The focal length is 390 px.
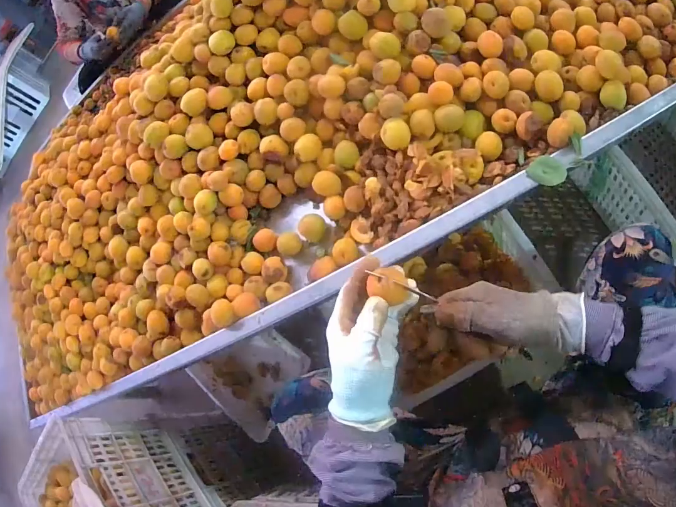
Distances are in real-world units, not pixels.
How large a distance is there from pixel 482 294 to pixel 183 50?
64.4 cm

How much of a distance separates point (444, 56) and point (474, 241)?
392 mm

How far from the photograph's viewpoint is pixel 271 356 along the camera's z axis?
38.71 inches

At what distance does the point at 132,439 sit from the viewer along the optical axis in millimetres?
680

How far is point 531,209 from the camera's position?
830 mm

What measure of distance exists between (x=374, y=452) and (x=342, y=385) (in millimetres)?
75

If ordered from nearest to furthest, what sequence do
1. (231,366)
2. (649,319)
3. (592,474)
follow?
(592,474) → (649,319) → (231,366)

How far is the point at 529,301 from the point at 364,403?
179 mm

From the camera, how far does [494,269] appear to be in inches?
27.80

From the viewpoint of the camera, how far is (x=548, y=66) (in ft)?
1.393

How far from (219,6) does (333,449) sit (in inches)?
26.93

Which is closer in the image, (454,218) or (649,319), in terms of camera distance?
(649,319)

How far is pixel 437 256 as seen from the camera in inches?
30.66

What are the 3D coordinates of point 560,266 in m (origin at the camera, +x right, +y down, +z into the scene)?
(0.507, 0.036, 0.776)

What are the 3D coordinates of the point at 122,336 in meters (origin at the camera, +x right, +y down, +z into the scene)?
(-0.405, 0.161, 0.630)

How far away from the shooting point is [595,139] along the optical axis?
1.270 ft

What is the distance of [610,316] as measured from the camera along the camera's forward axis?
28.7 centimetres

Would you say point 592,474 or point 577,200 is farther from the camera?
point 577,200

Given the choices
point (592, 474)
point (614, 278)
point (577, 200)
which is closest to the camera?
point (592, 474)

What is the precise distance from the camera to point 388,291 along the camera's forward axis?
0.350m

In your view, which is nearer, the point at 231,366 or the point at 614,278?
the point at 614,278

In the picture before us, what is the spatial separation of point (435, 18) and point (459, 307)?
39.3 centimetres

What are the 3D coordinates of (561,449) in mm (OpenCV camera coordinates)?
(205, 188, 281)
